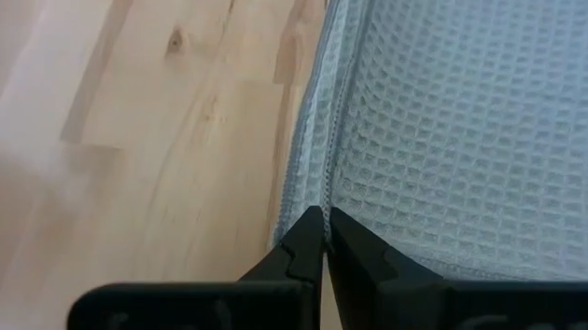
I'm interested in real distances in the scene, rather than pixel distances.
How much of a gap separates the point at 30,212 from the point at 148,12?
126 millimetres

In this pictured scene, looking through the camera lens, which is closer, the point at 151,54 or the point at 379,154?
the point at 379,154

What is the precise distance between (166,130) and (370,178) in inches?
4.12

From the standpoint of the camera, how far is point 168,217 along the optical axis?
0.143m

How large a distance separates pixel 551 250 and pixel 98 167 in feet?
0.705

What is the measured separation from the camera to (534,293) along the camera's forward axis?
0.112ft

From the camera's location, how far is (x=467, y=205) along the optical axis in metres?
0.134

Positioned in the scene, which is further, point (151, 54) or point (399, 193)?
point (151, 54)

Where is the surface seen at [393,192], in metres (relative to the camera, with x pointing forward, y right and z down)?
(0.134, 0.044, 0.012)

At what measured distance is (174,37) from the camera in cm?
17.3

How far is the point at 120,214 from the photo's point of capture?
0.476 feet

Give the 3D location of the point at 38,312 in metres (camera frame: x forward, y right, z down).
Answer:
(0.135, -0.114, 0.066)

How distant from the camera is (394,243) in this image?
0.420ft

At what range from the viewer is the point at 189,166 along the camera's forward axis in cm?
15.0

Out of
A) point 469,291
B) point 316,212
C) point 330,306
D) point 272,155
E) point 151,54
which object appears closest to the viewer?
point 469,291

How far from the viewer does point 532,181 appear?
13.7 cm

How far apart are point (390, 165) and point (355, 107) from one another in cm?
3.1

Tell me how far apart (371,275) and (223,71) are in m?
0.138

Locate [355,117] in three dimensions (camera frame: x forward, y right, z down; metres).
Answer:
(0.140, 0.028, -0.022)

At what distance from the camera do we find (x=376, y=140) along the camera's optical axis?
14.0 cm

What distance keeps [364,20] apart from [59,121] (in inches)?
6.64

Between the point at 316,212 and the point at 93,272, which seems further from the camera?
the point at 93,272

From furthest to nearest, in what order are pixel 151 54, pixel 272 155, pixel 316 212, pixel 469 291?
1. pixel 151 54
2. pixel 272 155
3. pixel 316 212
4. pixel 469 291
